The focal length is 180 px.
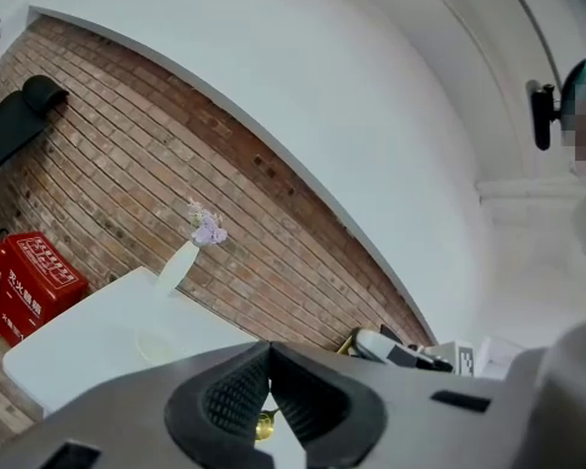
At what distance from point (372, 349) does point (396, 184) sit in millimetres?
897

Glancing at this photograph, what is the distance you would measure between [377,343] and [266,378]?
0.147 m

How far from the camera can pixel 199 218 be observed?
0.523 m

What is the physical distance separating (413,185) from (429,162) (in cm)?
23.9

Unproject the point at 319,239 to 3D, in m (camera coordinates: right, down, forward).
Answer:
(0.129, 0.026, 0.886)

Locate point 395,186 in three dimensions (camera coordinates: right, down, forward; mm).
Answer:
(512, -242, 862)

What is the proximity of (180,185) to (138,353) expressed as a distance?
0.600 meters

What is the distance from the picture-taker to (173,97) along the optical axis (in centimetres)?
59.3

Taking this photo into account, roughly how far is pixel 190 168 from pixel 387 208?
35.14 inches

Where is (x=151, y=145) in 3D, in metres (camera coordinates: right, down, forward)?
(-0.553, -0.375, 0.577)

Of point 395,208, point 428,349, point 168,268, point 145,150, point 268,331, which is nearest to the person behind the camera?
point 428,349

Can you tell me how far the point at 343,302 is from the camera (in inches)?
38.43

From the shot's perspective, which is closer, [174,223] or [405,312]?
[174,223]

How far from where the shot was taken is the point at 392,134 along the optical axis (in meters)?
0.839

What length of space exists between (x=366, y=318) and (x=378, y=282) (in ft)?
0.799

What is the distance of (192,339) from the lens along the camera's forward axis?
444 mm

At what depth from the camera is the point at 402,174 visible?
87.7cm

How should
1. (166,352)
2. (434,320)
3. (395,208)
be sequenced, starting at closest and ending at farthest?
(166,352)
(395,208)
(434,320)

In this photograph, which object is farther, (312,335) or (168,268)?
(312,335)

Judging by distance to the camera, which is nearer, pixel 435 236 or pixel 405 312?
pixel 435 236

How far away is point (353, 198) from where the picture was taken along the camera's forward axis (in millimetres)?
772

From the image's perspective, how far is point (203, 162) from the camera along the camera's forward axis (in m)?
0.665

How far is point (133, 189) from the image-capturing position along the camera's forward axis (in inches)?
21.95
